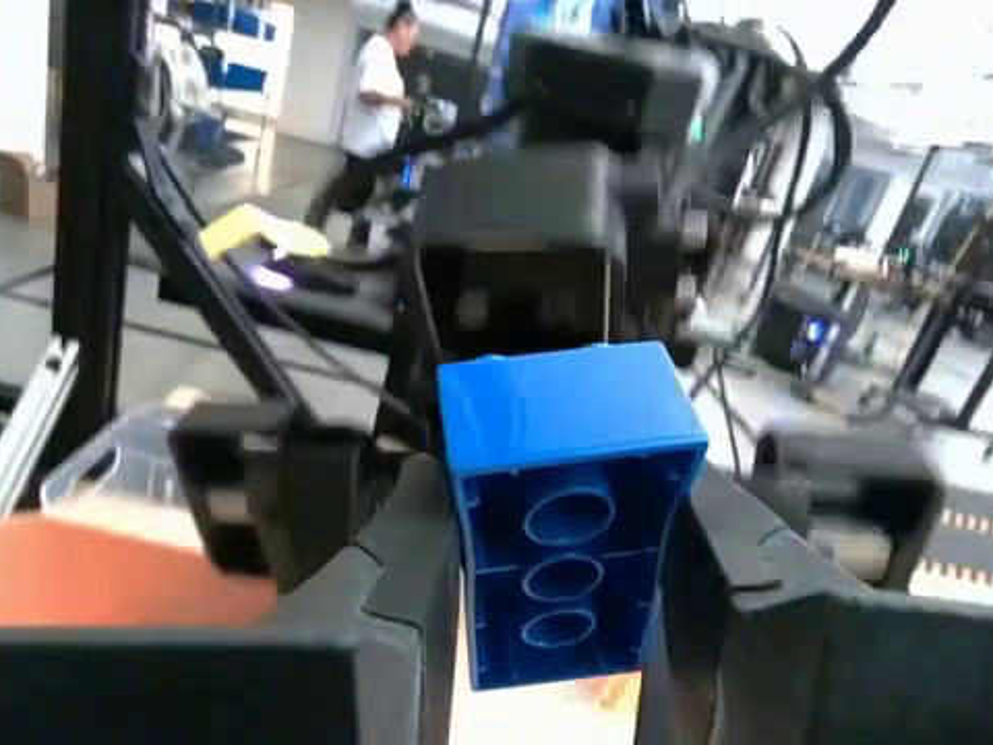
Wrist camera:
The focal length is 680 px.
[INFO] the darker blue studded block at 574,433 span across: 1.1 inches
[INFO] viewer distance to the darker blue studded block at 574,433: 3.1 inches
